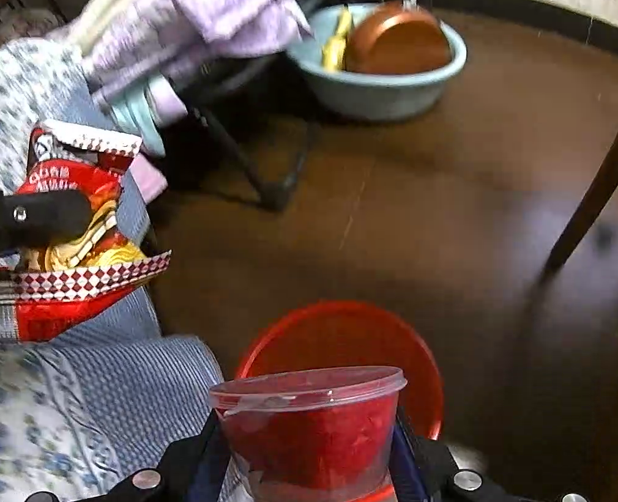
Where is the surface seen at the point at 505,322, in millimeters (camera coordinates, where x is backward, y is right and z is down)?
(-513, 301, 100)

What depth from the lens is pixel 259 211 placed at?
71.4 centimetres

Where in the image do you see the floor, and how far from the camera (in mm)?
(430, 216), 636 mm

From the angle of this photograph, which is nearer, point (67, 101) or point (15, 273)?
point (15, 273)

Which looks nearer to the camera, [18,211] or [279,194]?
[18,211]

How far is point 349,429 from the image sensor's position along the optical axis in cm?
8.6

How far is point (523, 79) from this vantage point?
0.817 meters

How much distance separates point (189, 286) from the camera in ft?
2.154

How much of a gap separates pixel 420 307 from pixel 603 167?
347 millimetres

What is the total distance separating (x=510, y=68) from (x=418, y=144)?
1.507 feet

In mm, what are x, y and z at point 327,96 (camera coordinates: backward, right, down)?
(-742, 38, -326)

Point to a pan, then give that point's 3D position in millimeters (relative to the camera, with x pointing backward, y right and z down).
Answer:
(396, 41), at (-631, 163, -408)

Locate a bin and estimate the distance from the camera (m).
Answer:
(344, 338), 0.421 m

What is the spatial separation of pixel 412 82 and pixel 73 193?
65.3cm

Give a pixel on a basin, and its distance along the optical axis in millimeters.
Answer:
(387,81), 634 millimeters

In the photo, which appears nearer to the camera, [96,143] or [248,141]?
[96,143]

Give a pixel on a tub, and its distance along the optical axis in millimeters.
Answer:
(314, 436), 85 millimeters

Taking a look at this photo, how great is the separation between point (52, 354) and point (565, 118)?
1.021m

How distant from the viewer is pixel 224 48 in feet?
1.413

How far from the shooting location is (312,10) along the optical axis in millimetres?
638

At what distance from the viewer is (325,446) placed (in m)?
0.085

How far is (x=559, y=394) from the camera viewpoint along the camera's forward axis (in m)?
0.437
